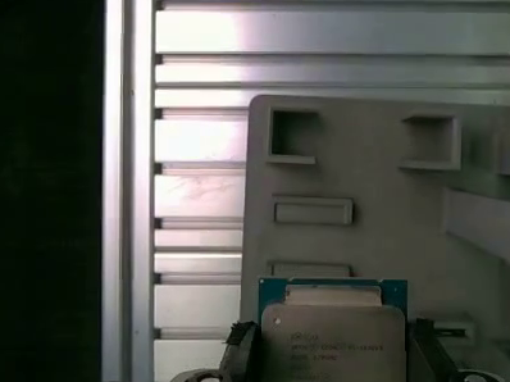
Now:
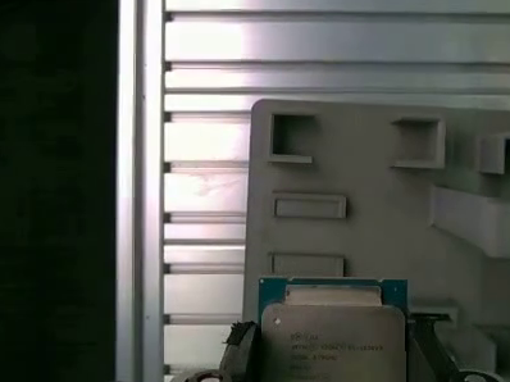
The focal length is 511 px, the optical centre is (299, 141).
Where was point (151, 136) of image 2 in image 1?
[141, 134]
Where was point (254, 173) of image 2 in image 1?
[252, 175]
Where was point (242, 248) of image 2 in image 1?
[239, 256]
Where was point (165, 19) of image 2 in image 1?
[156, 8]
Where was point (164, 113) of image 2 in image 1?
[155, 109]
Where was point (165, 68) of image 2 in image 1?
[156, 61]
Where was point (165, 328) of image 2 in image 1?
[156, 344]
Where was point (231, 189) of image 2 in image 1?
[226, 192]
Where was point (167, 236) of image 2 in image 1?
[157, 243]
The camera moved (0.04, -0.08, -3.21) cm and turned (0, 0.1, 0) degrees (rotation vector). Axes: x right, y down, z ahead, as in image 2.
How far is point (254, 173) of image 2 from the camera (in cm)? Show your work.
In image 1: (252, 175)
Lens distortion: small
Without the rotation = (252, 175) rotated by (0, -0.1, 0) degrees = (251, 175)
Disparity in x = 251 - 254 = -3 px, too small to triangulate
Depth ≈ 39.6 cm
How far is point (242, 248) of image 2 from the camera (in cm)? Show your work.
In image 1: (239, 256)
Lens distortion: small
Without the rotation = (239, 256) rotated by (0, -0.1, 0) degrees = (238, 256)
Disparity in y = 256 - 248 = 8 px, too small to triangulate
Depth ≈ 40.0 cm
